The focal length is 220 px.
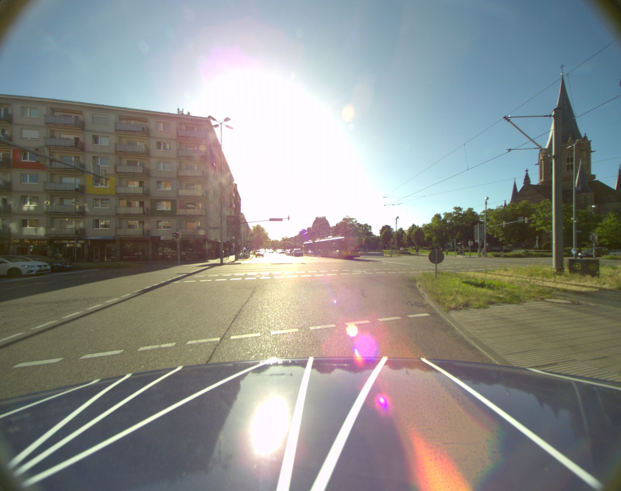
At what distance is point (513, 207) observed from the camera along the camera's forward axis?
60.9 meters

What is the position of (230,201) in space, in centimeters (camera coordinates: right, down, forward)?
(-1960, -1110, 5244)

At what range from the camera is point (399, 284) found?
902 cm

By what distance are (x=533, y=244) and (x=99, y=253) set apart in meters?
124

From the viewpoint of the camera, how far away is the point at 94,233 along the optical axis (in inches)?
1140

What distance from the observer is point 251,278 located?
1158cm

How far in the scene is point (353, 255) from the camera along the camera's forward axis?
96.7 feet

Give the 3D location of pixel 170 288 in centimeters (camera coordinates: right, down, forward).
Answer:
(-607, 175, 935)

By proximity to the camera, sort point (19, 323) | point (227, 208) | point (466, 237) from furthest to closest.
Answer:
point (466, 237) > point (227, 208) > point (19, 323)

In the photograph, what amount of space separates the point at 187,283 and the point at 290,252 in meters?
44.6

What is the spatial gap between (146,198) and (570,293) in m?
39.9

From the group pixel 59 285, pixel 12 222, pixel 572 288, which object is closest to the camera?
pixel 572 288

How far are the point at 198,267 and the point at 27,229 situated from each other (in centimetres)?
2734

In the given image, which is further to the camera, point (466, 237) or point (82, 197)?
point (466, 237)

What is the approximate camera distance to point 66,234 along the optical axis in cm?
2757

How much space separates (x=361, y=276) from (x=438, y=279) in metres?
3.47

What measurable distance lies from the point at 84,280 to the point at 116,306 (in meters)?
9.16

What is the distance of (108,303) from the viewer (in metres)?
7.00

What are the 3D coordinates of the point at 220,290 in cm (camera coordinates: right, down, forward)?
(-358, 168, 854)

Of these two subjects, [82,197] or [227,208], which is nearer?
[82,197]

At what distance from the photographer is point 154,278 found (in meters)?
12.8

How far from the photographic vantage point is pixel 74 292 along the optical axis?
29.8ft
